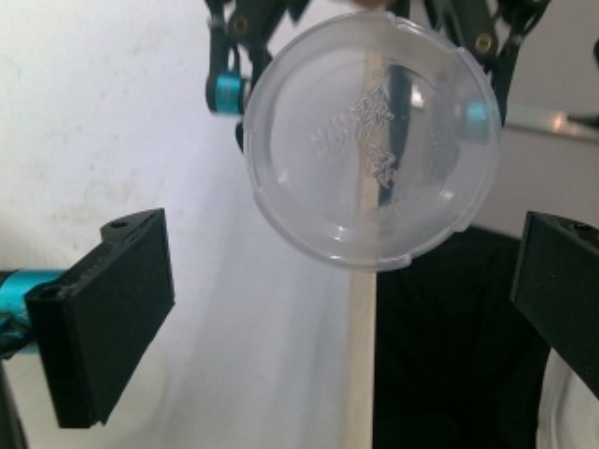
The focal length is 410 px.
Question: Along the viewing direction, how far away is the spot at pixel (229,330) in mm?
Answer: Around 242 millimeters

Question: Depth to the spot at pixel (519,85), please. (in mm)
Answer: Around 1355 millimeters

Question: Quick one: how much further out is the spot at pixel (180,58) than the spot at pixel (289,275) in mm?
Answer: Around 118 millimeters

